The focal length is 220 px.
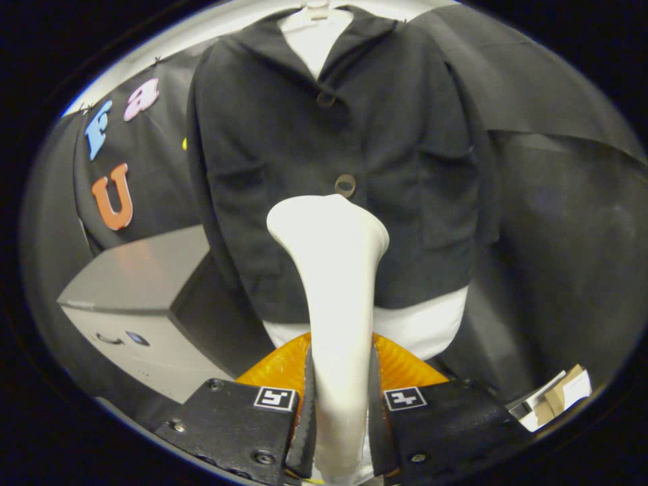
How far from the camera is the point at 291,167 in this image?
217 mm

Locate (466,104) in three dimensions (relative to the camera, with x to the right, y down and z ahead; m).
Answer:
(0.191, -0.228, 0.190)

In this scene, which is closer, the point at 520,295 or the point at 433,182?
the point at 433,182

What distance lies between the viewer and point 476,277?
0.597 meters

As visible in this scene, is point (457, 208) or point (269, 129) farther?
point (457, 208)

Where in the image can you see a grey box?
(131,298)

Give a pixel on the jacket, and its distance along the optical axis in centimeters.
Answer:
[340,161], 21.3 centimeters

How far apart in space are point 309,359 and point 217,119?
290 mm

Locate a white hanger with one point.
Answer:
[317, 10]

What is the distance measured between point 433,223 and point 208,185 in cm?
28.8

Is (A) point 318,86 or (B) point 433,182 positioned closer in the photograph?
(A) point 318,86

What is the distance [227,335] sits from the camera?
0.287 meters

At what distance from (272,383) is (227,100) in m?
0.303

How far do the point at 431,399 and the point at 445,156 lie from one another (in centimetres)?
26.5

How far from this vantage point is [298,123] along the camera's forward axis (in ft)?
0.655

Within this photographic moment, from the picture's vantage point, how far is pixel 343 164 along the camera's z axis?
21.4 cm

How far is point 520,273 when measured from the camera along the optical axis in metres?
0.411

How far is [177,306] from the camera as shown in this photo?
204 millimetres

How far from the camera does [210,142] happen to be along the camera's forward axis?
0.214 metres

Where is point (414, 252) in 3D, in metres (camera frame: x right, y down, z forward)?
(0.111, 0.014, 0.251)
